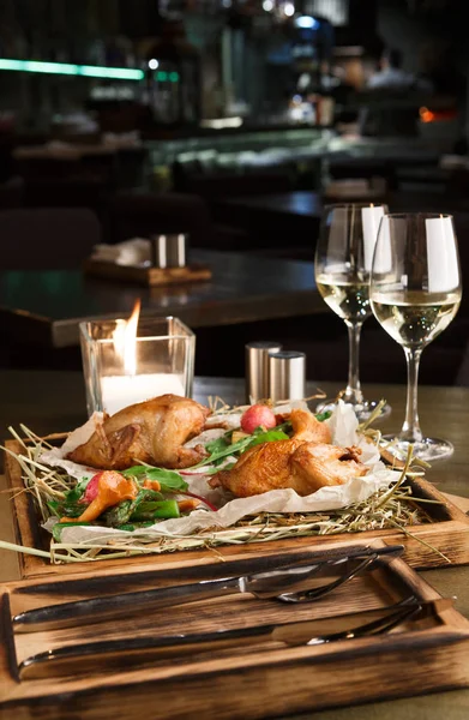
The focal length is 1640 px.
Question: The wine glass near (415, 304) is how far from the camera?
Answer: about 4.3 ft

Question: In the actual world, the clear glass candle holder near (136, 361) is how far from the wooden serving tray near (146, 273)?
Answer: about 3.5 ft

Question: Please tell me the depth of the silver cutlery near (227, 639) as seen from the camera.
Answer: about 3.1 ft

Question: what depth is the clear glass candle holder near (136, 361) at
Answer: about 4.6 ft

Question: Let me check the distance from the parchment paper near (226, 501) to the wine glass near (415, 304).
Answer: about 0.8 ft

